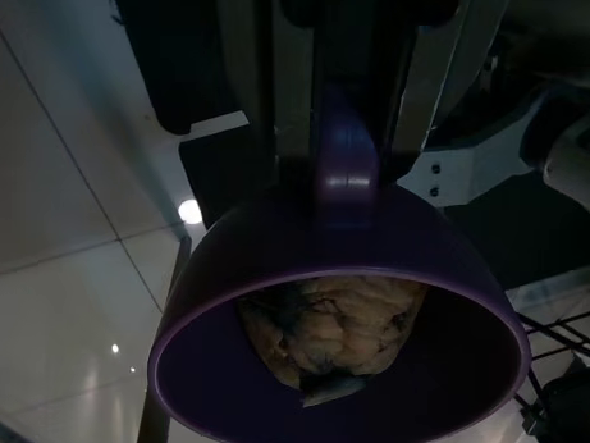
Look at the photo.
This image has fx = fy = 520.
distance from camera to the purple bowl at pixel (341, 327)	12.0 centimeters
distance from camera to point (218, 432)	13.5 centimeters
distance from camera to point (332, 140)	8.1 centimeters
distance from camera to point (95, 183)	98.6 centimeters
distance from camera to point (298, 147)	7.9 centimeters
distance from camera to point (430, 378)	14.6 centimeters
